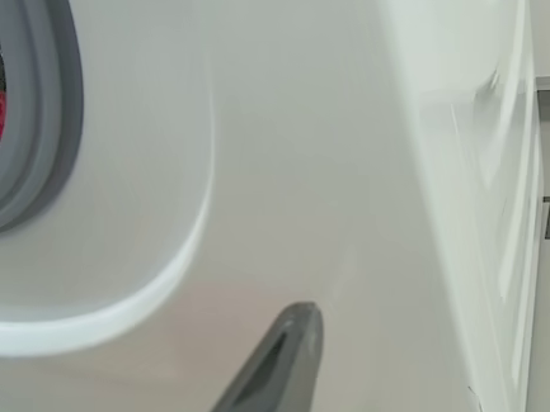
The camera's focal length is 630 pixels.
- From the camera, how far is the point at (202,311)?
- I'd say 31.9cm.
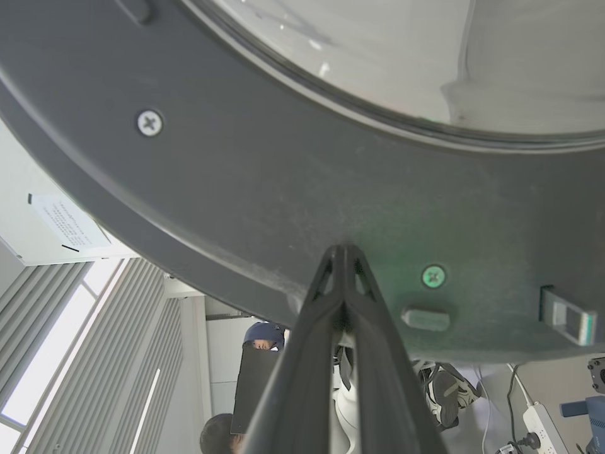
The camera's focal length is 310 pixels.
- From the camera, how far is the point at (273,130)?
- I'd say 10.2cm.
